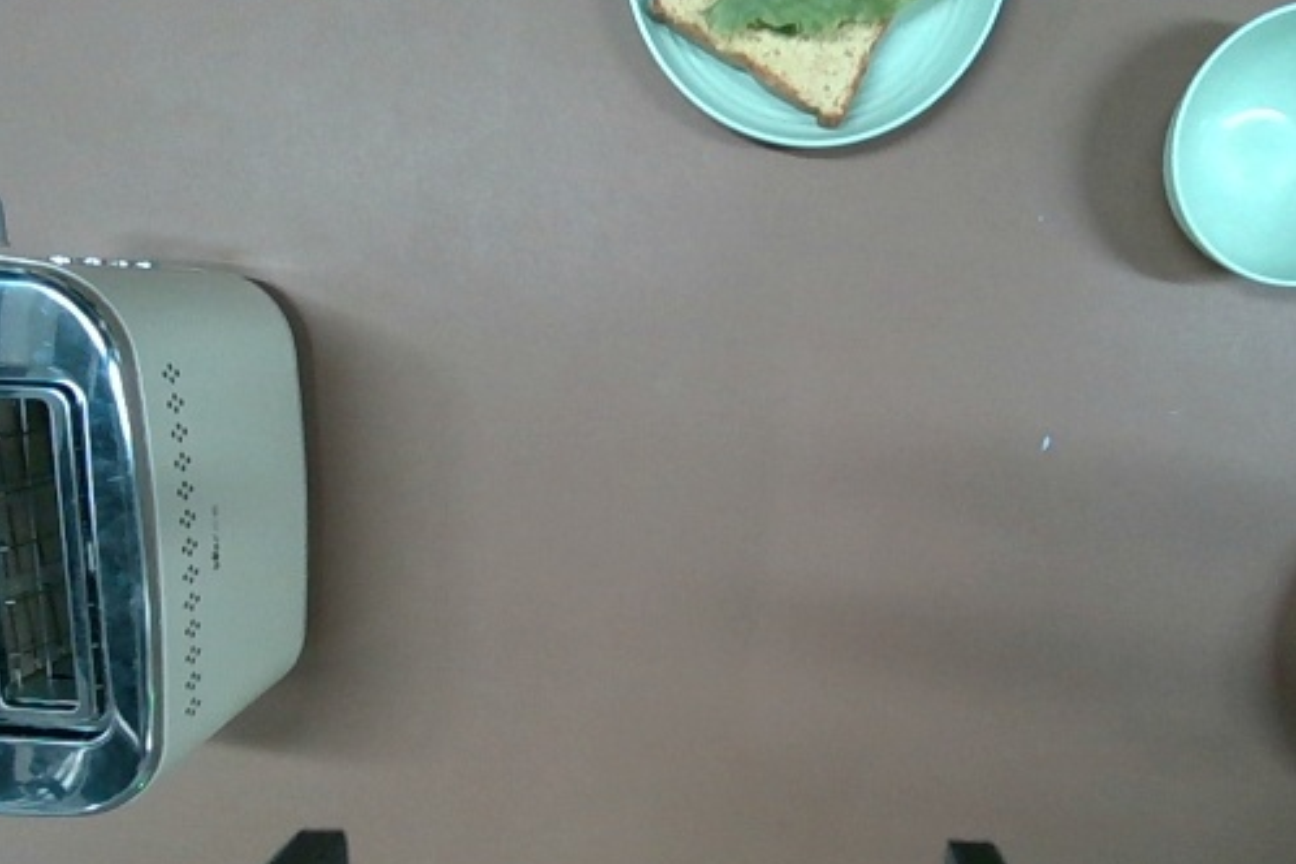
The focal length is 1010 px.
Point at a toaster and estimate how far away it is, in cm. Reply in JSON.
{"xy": [110, 404], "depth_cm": 41.8}
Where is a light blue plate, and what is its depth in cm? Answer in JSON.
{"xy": [930, 45], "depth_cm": 52.4}
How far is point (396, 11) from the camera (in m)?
0.542
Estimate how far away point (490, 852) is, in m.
0.644
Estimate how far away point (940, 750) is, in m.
0.617
